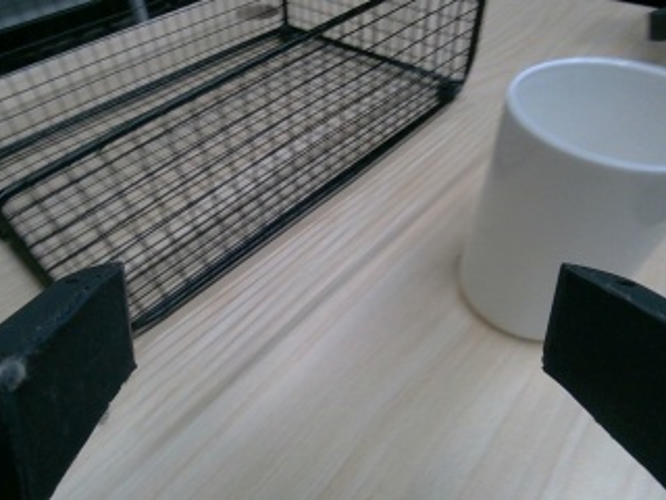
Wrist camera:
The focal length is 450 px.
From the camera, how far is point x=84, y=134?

32.9cm

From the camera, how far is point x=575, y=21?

47.0cm

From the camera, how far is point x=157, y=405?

18.5cm

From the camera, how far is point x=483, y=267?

20.2cm

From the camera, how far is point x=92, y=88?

38.0cm

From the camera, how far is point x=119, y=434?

17.6cm

